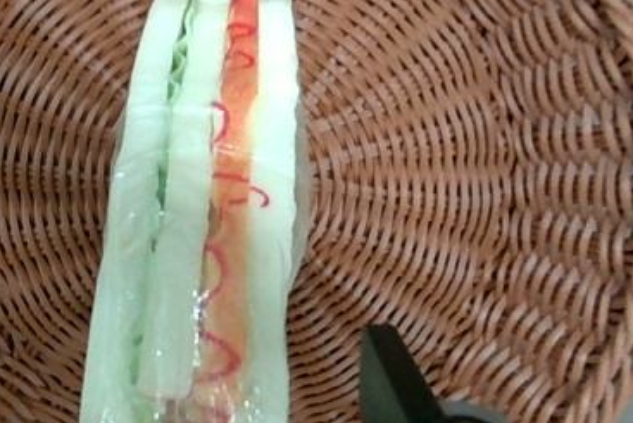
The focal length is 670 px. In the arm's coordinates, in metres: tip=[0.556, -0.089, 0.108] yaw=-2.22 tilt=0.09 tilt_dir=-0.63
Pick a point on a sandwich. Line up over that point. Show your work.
Sandwich: pixel (202, 233)
Going straight down, the gripper lands at: (168, 333)
Gap right in the picture ≈ 0.009 m
Gap up in the picture ≈ 0.024 m
Picture right, in the arm's axes = (cos(yaw), sin(yaw)) = (cos(-2.22), sin(-2.22)) = (-0.605, -0.797)
Picture up, in the arm's axes = (-sin(yaw), cos(yaw)) = (0.797, -0.605)
Move = gap right × picture right + gap up × picture up = 0.009 × (-0.605, -0.797) + 0.024 × (0.797, -0.605) = (0.014, -0.022) m
Target = tip + move = (0.556, -0.089) + (0.014, -0.022) = (0.570, -0.111) m
Length of the move = √(0.014² + (-0.022)²) = 0.026 m
Lined up already (within 0.02 m)? 0.026 ≥ 0.02, so no
